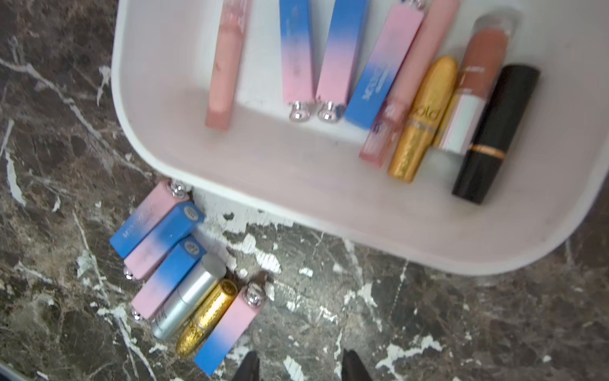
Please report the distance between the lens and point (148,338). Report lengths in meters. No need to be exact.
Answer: ~0.25 meters
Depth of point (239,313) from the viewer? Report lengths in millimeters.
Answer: ~207 millimeters
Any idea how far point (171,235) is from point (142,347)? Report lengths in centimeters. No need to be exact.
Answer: ~12 centimeters
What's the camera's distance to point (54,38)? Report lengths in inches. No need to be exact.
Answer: ~9 inches
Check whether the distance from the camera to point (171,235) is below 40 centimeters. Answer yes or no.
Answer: yes
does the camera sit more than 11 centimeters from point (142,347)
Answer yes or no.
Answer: yes
